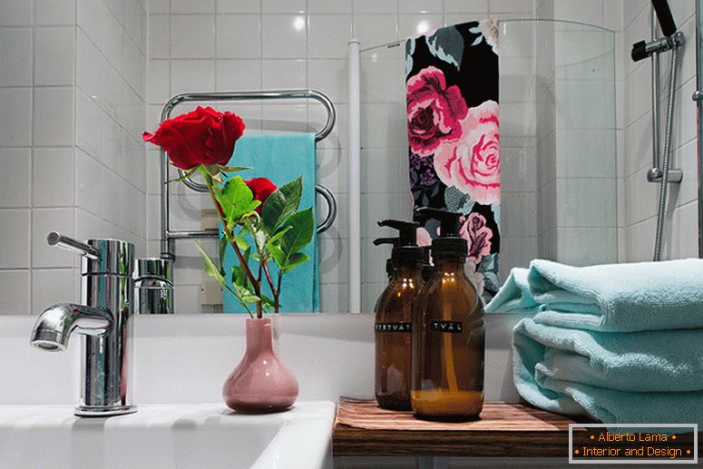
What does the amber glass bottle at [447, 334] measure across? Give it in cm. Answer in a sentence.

For the amber glass bottle at [447, 334], the width is 7 cm.

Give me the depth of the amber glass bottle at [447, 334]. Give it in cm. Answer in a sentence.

The distance between the lens and the amber glass bottle at [447, 334] is 125 cm.

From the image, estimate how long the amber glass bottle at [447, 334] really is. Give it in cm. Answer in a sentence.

Measured end to end, the amber glass bottle at [447, 334] is approximately 21 cm.

